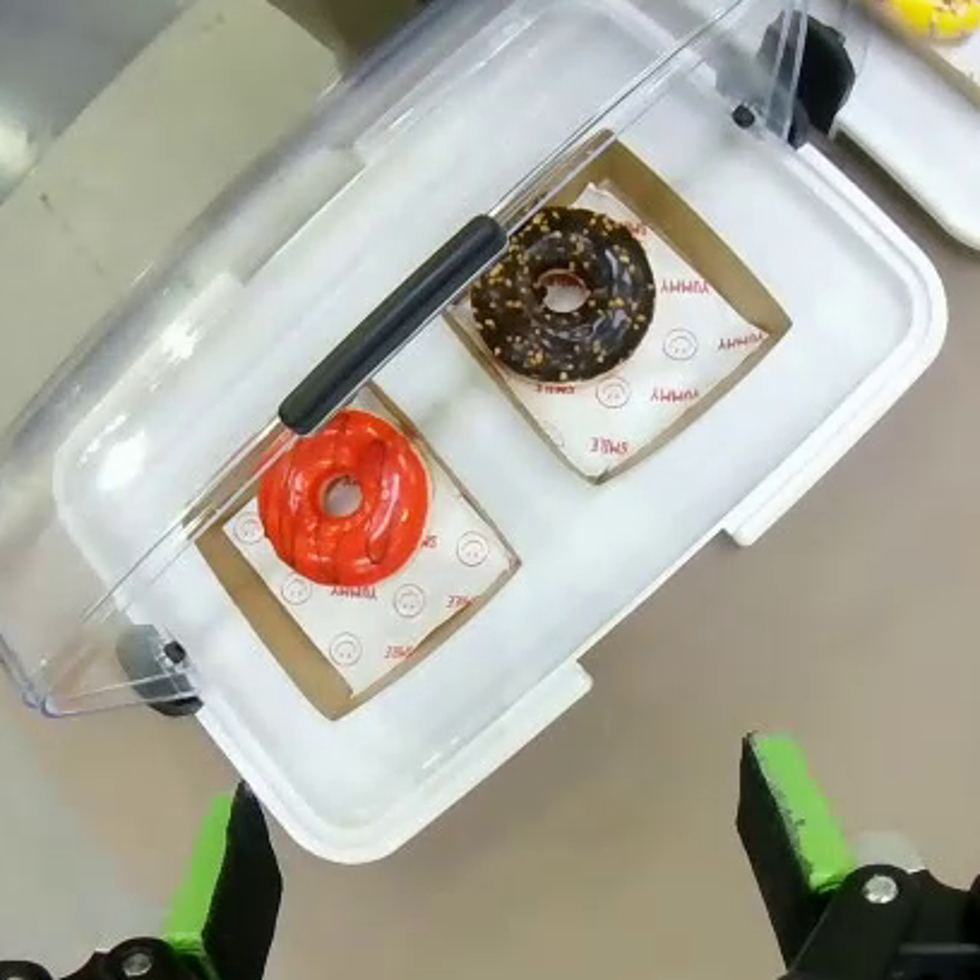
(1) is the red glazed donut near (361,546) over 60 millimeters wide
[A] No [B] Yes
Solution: [B]
